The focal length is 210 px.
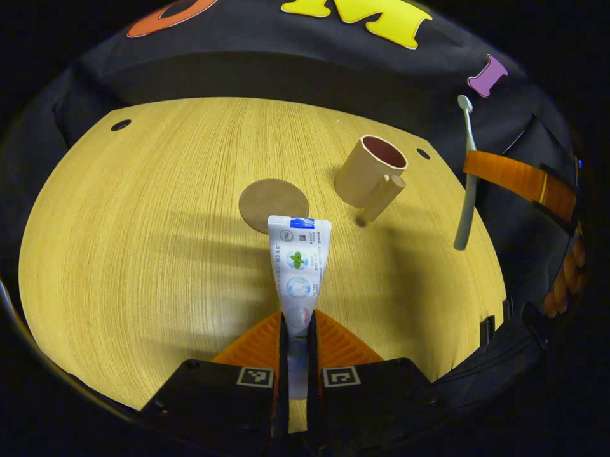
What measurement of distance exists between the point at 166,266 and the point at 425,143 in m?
0.79

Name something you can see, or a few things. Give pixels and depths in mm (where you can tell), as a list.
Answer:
- pale toothbrush (470, 183)
- white toothpaste tube (298, 266): 120 mm
- tan cup (370, 172): 243 mm
- wooden desktop (150, 253): 183 mm
- round brown coaster (270, 199): 267 mm

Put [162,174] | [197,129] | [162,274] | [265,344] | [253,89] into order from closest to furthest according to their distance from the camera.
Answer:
[265,344] < [162,274] < [162,174] < [197,129] < [253,89]

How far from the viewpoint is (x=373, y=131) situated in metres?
0.47

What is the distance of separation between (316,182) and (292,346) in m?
0.26

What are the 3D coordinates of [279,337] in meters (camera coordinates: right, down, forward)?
(-0.015, 0.075, 0.106)

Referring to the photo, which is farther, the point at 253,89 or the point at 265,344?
the point at 253,89

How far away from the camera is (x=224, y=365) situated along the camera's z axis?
0.07 meters

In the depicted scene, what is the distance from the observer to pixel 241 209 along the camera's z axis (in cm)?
24.6

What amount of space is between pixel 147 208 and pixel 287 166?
223 mm

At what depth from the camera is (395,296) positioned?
24.3cm

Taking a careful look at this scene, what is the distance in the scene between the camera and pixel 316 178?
312 mm

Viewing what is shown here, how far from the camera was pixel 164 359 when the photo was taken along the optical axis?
129 mm

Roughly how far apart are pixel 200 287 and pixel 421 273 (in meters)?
0.31

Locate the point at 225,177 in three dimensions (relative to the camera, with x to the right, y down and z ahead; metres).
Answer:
(-0.114, -0.084, 0.268)

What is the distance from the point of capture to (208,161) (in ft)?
0.90

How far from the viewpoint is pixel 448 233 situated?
34.6 cm

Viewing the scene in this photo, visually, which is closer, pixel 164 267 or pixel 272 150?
pixel 164 267
